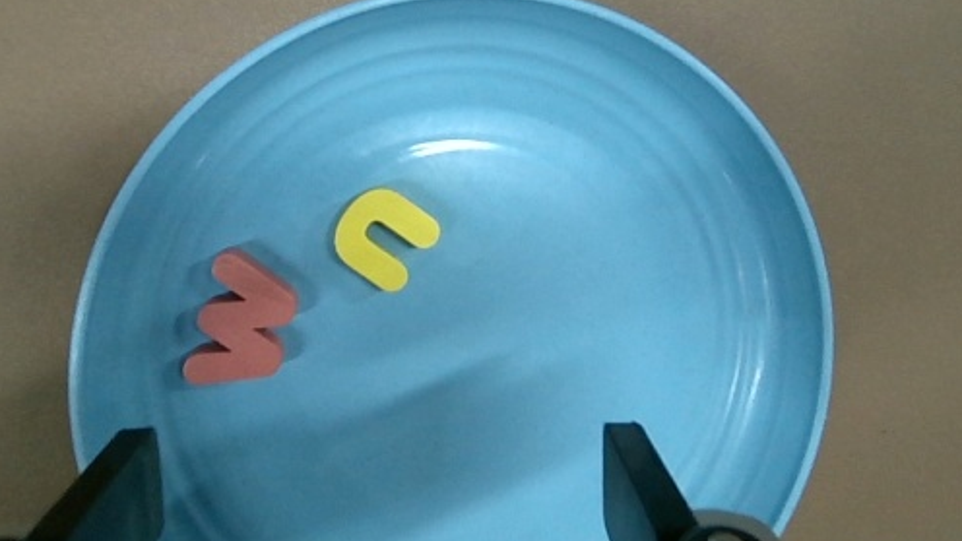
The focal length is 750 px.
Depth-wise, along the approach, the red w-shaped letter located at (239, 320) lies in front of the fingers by 3 centimeters.
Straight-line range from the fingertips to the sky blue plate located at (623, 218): 9 centimeters.
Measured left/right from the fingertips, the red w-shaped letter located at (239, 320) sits 4 centimeters left.
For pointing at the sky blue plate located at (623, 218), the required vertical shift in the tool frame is up.
